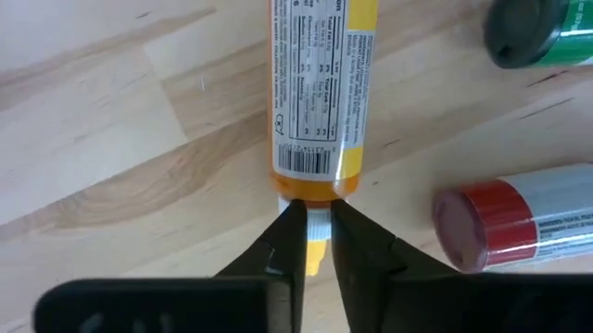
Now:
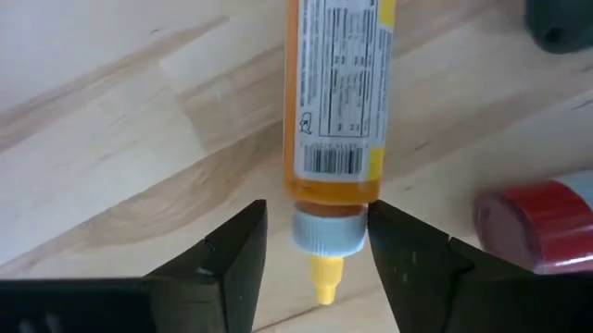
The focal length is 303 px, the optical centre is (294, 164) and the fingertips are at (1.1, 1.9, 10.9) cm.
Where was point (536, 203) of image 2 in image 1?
[485, 198]
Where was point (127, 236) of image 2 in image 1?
[100, 218]
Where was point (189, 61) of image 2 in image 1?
[175, 48]
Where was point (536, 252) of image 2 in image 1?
[482, 241]
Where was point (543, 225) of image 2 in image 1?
[488, 218]
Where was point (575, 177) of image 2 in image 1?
[519, 177]
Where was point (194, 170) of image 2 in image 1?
[173, 156]
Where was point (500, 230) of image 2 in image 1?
[454, 222]
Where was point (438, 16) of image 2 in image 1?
[411, 25]
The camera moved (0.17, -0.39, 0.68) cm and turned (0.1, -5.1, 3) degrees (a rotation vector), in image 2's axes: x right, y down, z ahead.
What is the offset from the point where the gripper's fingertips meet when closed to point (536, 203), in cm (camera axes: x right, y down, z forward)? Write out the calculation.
Match in image 1: (485, 198)
Lens distortion: small
Without the rotation = (485, 198) rotated by (-0.1, 5.1, -3) degrees = (527, 189)
Shift in y = 189 − 203 = -14 px
Pixels from centre = 189 − 164 = 25 px
Depth = (focal length × move down − pixels from centre × move ahead) ÷ shift = (303 × (-0.39) − 25 × 0.68) ÷ (-14) = (-118.17 − 17) ÷ (-14) = -135.17 ÷ (-14) = 9.7 cm
Right of the camera = (x − centre x) × depth ÷ focal length = (536 − 294) × 9.7 ÷ 303 = 7.7 cm
Down from the camera = (y − centre y) × depth ÷ focal length = (203 − 164) × 9.7 ÷ 303 = 1.2 cm
Offset = (right, down, depth) − fingertips = (7.7, 1.2, 9.7) − (1.1, 1.9, 10.9) = (6.6, -0.7, -1.2) cm
Between the fingers? no
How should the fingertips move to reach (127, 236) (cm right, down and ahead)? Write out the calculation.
Match in image 1: (100, 218)
Lens distortion: small
Without the rotation = (100, 218) rotated by (-0.1, 5.1, -3) degrees = (139, 225)
Shift in x = 139 − 127 = 12 px
Pixels from centre = 139 − 294 = -155 px
Depth = (focal length × move right − pixels from centre × move ahead) ÷ shift = (303 × 0.17 − (-155) × 0.68) ÷ 12 = (51.51 − (-105.4)) ÷ 12 = 156.91 ÷ 12 = 13.1 cm
Right of the camera = (x − centre x) × depth ÷ focal length = (127 − 294) × 13.1 ÷ 303 = -7.2 cm
Down from the camera = (y − centre y) × depth ÷ focal length = (236 − 164) × 13.1 ÷ 303 = 3.1 cm
Offset = (right, down, depth) − fingertips = (-7.2, 3.1, 13.1) − (1.1, 1.9, 10.9) = (-8.3, 1.2, 2.2) cm
Between the fingers? no
